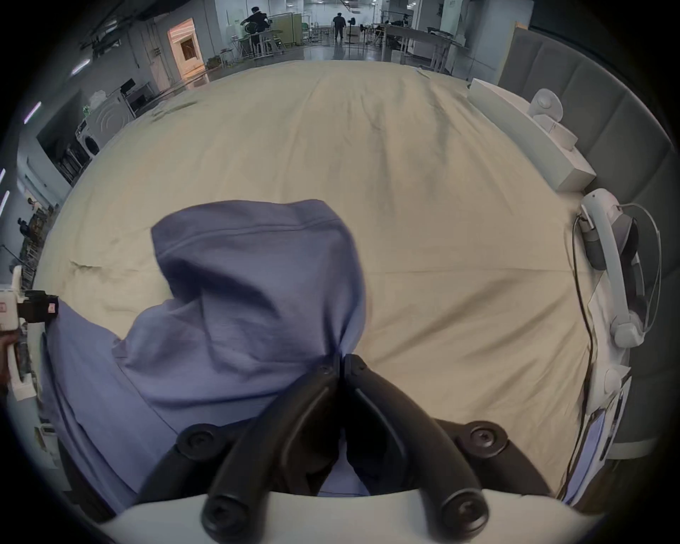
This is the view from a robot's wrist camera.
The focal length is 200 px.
Between the surface at (514, 307) and the surface at (207, 387), the lens is nearest to the surface at (207, 387).
The z-distance from the camera to the surface at (394, 358) is 10.5 cm.
The extra depth of the surface at (254, 137) over the surface at (294, 367) is 8.1 cm.
The distance of the surface at (199, 309) from the surface at (207, 387) is about 5.1 cm.
The Euclidean distance from the surface at (514, 307) to the surface at (254, 137) measures 30.1 cm.
The camera sees the surface at (486, 407) at a depth of 8.9 cm.
In this image, the depth of the surface at (199, 309) is roughly 11.0 cm.
